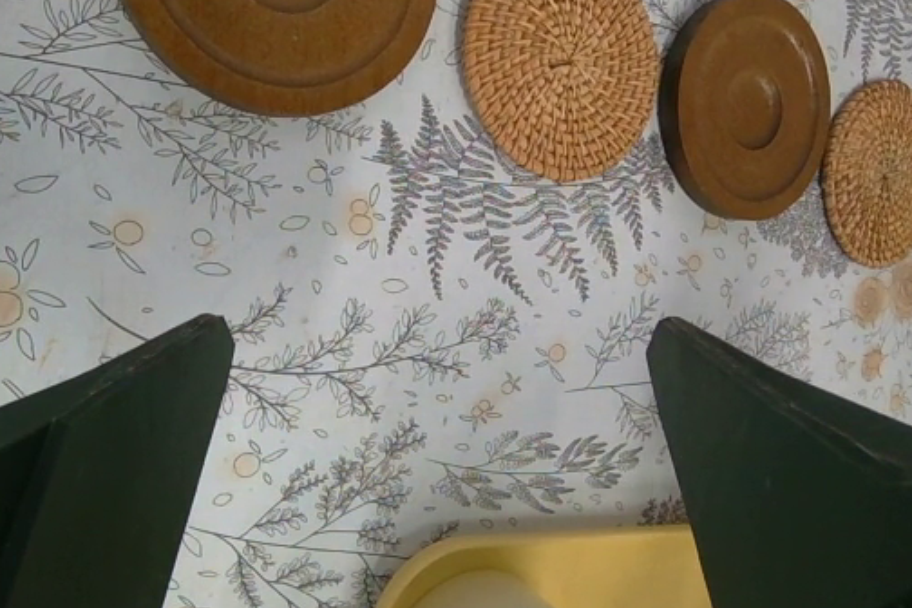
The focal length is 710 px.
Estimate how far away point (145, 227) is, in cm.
22.4
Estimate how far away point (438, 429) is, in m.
0.280
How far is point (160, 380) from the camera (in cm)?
11.5
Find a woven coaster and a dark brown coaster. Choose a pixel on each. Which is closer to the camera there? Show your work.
Woven coaster: pixel (882, 152), depth ≈ 39.6 cm
Dark brown coaster: pixel (746, 75), depth ≈ 33.7 cm
Compare the depths: 33.7 < 39.6
Answer: dark brown coaster
